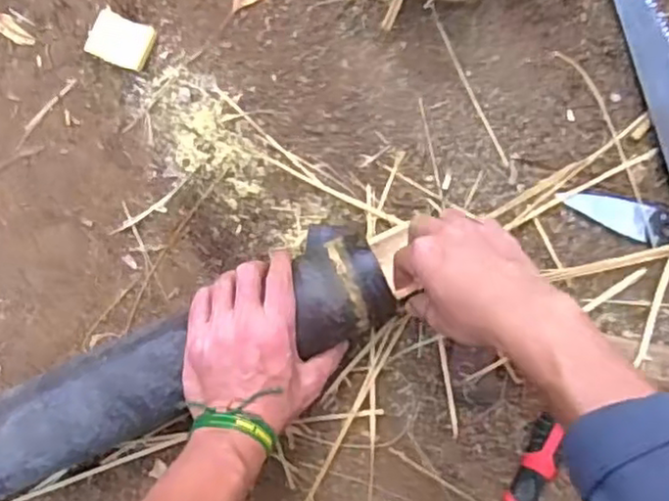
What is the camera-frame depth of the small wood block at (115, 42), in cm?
66.0
